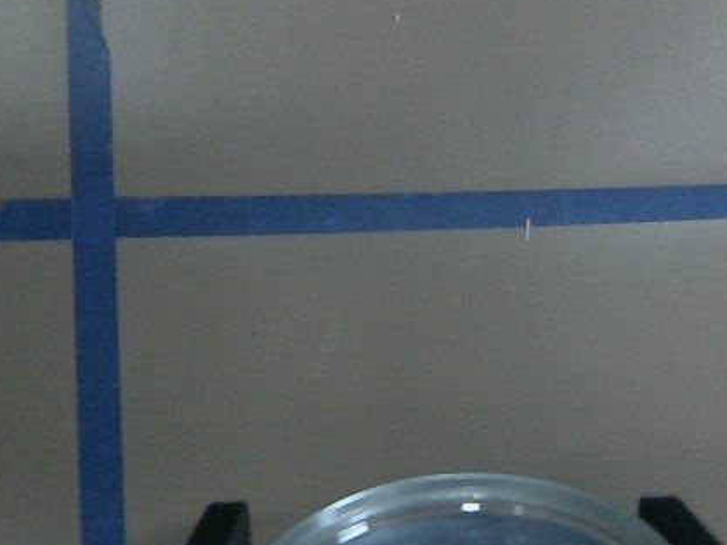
How far does the surface at (724, 493) lie from the point of view of this shot?
Answer: 9.2 inches
Range to the surface at (184, 427)?
Answer: 8.0 inches
Given 10 inches, is the surface at (288, 407) nearer the camera than that? Answer yes or no.
Answer: yes
Calculate the distance from the surface at (288, 407) to the surface at (280, 370).
Answer: 0.4 inches
Please compute the straight-line distance between the surface at (184, 427) and the surface at (432, 144).
Answer: 3.9 inches
Distance between the surface at (724, 493) and the surface at (285, 374) please
Answer: 5.2 inches
Depth reading at the surface at (285, 374)?
Answer: 8.2 inches
Please tell me the depth of the surface at (280, 370) as seen from the camera.
Answer: 8.2 inches
